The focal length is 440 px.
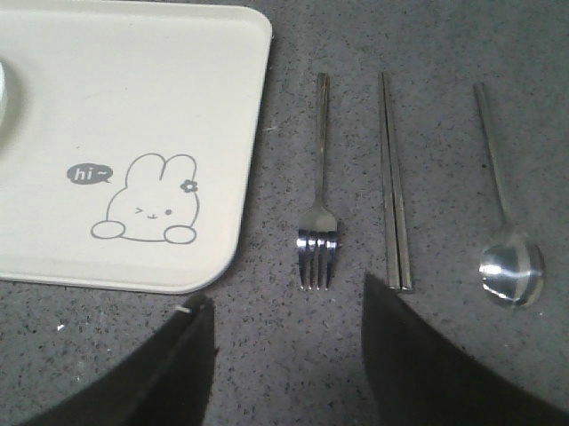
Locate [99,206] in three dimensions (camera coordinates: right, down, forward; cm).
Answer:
(-12.1, 0.2, 29.3)

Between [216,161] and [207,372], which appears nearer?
[207,372]

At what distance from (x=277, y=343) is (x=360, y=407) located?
0.05 metres

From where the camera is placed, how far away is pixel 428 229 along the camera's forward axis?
28.0 centimetres

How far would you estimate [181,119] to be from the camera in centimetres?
33.3

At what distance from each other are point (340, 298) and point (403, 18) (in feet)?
0.90

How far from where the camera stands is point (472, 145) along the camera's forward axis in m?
0.32

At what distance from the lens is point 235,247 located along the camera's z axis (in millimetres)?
262

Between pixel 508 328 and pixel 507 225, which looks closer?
pixel 508 328

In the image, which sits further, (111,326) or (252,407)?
(111,326)

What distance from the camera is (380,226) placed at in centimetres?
28.2

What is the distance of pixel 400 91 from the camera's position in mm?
347

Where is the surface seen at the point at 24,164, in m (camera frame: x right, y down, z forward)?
(-0.182, -0.027, 0.312)

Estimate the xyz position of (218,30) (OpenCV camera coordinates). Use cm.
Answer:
(-5.6, -15.2, 38.9)

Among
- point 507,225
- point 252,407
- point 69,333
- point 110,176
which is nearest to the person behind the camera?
point 252,407

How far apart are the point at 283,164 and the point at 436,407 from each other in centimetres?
25.1

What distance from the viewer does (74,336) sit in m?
0.25

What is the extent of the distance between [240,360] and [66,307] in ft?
0.35

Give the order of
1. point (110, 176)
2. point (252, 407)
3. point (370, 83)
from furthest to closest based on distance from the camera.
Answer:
point (370, 83), point (110, 176), point (252, 407)

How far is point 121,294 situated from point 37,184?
0.11 m

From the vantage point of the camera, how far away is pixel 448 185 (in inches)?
11.71

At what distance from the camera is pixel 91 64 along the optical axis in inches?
14.48
